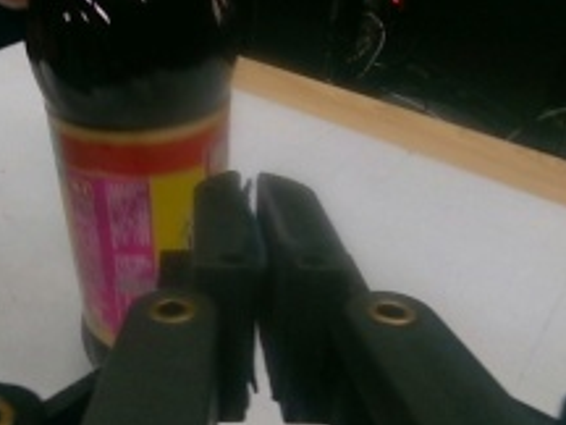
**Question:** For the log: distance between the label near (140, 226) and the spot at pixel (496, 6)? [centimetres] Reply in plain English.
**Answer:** The real-world distance between the label near (140, 226) and the spot at pixel (496, 6) is approximately 182.8 centimetres.

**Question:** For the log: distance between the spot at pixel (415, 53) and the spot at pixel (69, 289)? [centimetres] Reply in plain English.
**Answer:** The real-world distance between the spot at pixel (415, 53) and the spot at pixel (69, 289) is approximately 197.0 centimetres.

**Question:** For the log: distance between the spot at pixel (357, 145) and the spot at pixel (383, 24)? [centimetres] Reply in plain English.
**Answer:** The real-world distance between the spot at pixel (357, 145) and the spot at pixel (383, 24) is approximately 167.5 centimetres.

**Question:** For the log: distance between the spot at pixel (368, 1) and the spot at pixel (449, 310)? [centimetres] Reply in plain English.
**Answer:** The real-world distance between the spot at pixel (368, 1) and the spot at pixel (449, 310) is approximately 176.2 centimetres.

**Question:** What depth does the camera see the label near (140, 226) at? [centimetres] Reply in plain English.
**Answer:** Along the camera's viewing axis, the label near (140, 226) is 17.6 centimetres out.

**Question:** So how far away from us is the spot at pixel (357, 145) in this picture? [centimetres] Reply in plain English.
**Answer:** The photo places the spot at pixel (357, 145) at a depth of 42.7 centimetres.

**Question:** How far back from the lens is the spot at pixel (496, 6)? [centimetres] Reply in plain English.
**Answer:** Looking through the camera, the spot at pixel (496, 6) is about 176.5 centimetres away.

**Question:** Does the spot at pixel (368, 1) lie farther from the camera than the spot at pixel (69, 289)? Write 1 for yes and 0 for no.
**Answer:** 1

